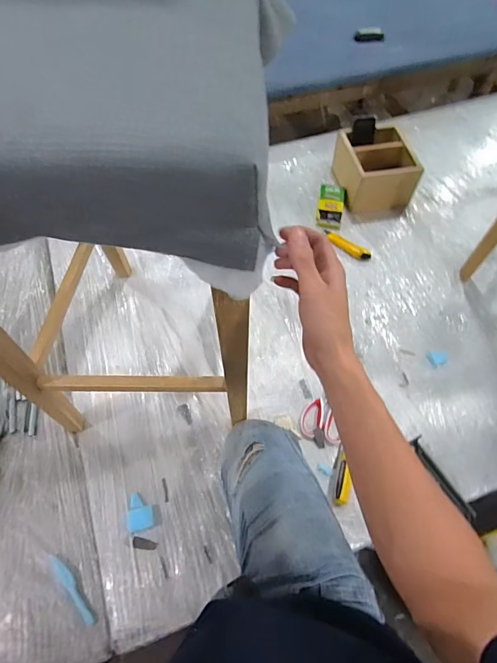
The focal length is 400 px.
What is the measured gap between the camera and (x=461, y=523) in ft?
1.136

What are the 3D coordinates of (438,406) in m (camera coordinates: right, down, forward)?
(0.443, 0.174, 0.935)

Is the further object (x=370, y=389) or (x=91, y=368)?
(x=91, y=368)

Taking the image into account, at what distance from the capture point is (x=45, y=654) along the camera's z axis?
2.252ft

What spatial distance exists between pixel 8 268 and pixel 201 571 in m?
0.898

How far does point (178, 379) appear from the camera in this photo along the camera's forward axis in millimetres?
707

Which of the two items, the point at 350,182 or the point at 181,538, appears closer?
the point at 181,538

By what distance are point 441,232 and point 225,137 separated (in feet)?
3.683

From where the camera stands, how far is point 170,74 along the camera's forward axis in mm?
311

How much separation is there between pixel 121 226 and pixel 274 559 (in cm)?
48.8

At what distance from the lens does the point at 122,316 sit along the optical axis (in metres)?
1.026

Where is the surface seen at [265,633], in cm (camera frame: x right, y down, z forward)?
(1.5, 26.8, 35.7)

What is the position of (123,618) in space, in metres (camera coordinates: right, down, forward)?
(-0.223, 0.513, 0.718)

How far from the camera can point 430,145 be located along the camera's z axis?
1399 mm

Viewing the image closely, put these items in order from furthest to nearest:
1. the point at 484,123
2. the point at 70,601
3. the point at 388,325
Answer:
1. the point at 484,123
2. the point at 388,325
3. the point at 70,601

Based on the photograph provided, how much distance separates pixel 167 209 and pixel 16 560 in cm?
77.4

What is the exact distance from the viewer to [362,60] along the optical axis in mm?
1564

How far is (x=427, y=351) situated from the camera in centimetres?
101.6

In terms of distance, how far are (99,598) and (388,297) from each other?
3.099ft

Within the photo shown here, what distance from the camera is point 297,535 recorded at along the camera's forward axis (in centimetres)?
56.7

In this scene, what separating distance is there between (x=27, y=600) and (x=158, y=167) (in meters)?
0.815

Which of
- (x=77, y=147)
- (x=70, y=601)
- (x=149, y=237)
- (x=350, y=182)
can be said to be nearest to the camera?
(x=77, y=147)

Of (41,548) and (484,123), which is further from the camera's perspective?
(484,123)
